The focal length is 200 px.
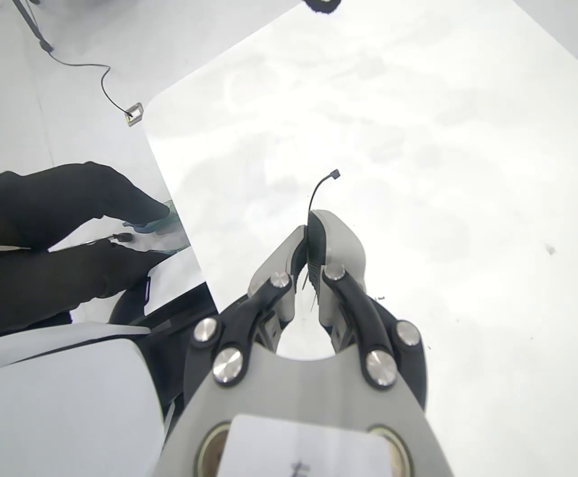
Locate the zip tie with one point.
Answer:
(335, 174)

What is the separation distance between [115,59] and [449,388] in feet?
7.374

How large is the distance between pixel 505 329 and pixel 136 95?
192.3cm

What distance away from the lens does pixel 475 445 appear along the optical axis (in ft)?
0.725

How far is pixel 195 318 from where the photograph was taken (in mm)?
565

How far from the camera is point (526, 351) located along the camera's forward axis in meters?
0.228

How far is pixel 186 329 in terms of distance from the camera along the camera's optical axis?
0.551 meters

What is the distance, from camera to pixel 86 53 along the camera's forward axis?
141.0 cm

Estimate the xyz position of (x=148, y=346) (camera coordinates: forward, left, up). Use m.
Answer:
(0.499, 0.392, -0.305)

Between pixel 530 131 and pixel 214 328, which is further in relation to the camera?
pixel 530 131

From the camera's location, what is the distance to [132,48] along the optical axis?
1349 millimetres

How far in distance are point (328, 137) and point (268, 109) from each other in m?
0.110

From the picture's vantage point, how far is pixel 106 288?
1.814ft

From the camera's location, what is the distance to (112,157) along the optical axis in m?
1.238

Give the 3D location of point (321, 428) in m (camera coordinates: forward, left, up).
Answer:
(0.044, -0.003, -0.045)

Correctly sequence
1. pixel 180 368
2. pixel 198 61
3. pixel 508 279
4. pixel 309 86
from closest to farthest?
pixel 508 279 → pixel 309 86 → pixel 180 368 → pixel 198 61

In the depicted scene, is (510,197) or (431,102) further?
(431,102)

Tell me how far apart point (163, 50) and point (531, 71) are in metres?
1.842
